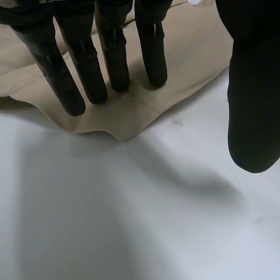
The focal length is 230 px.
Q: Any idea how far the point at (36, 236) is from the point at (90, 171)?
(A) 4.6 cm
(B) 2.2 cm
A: A
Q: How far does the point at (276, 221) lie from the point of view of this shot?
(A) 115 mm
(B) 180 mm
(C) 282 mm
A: A
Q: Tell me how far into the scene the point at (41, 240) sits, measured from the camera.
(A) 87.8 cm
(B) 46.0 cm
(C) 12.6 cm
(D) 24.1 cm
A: C
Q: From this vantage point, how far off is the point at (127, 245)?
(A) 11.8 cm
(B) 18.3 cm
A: A
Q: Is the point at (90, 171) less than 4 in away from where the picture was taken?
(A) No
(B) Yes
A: A
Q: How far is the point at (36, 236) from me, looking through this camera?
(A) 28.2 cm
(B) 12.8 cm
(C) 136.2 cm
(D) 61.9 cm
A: B
